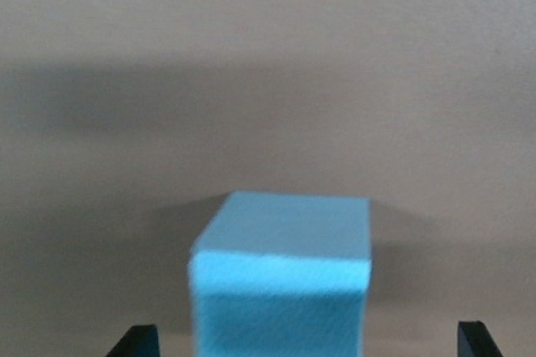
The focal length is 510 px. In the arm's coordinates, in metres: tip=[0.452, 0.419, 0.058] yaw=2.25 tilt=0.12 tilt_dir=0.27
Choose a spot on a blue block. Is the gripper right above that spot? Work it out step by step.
Blue block: at (281, 307)
Spot straight below the gripper: (309, 334)
Error right in the image ≈ -0.007 m
Error up in the image ≈ 0.013 m
Image right, in the arm's axes = (cos(yaw), sin(yaw)) = (cos(2.25), sin(2.25)) = (-0.628, 0.778)
Image up, in the arm's axes = (-sin(yaw), cos(yaw)) = (-0.778, -0.628)
Move = error right · image right + error up · image up = -0.007 · (-0.628, 0.778) + 0.013 · (-0.778, -0.628) = (-0.006, -0.014) m
Goal = tip + move = (0.452, 0.419) + (-0.006, -0.014) = (0.446, 0.405) m
Length of the move = √((-0.006)² + (-0.014)²) = 0.015 m
Lined up (within 0.02 m)? 0.015 < 0.02, so yes
